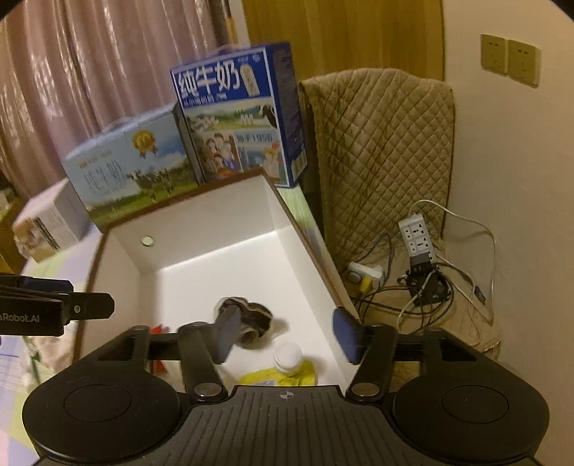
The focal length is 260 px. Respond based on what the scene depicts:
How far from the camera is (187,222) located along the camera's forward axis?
0.372 meters

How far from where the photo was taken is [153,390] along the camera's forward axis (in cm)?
5.3

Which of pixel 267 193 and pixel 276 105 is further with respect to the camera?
pixel 276 105

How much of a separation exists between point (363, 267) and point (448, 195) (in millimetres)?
358

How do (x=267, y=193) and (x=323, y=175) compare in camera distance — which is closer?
(x=267, y=193)

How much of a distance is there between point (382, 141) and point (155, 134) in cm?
49.9

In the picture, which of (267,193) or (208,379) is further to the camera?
(267,193)

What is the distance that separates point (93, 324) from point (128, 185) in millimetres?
356

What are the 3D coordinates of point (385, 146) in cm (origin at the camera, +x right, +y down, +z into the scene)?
(24.0, -24.7, 58.5)

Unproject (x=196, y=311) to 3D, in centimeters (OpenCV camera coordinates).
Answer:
(-12.0, 8.5, 34.3)

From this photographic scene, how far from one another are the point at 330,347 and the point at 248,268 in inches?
6.67

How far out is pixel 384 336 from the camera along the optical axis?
0.277ft

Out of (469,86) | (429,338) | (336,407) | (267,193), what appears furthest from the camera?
(469,86)

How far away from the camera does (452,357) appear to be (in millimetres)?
69

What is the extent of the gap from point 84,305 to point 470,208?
0.821m

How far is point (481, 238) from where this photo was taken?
59.3 centimetres

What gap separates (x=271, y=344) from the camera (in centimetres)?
29.5

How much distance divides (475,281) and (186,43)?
1.544 meters

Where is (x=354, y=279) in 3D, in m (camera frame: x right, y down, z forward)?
(0.188, 0.085, 0.717)

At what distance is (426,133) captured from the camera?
57.0 centimetres

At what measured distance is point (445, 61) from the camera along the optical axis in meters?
0.488

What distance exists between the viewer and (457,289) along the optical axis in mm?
646

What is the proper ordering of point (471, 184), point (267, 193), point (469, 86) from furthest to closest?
point (471, 184)
point (469, 86)
point (267, 193)
